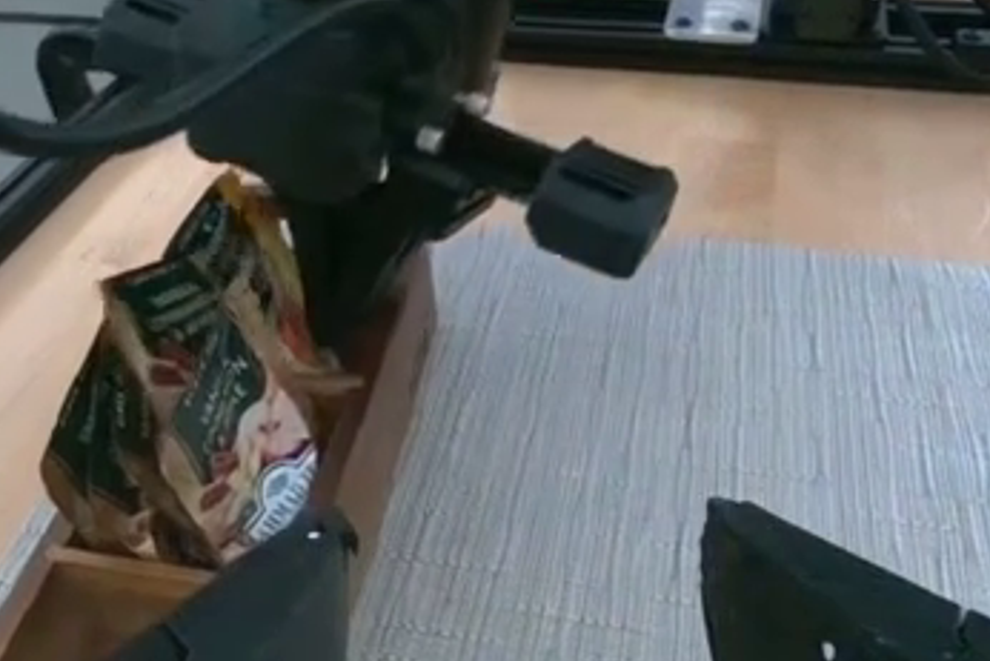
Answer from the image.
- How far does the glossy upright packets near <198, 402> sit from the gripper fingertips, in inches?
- Around 5.9in, I'd say.
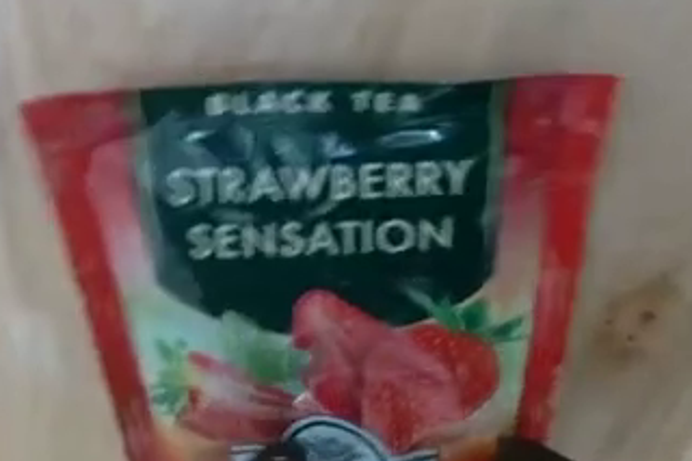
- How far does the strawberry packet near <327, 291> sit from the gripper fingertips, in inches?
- Around 1.3in, I'd say.
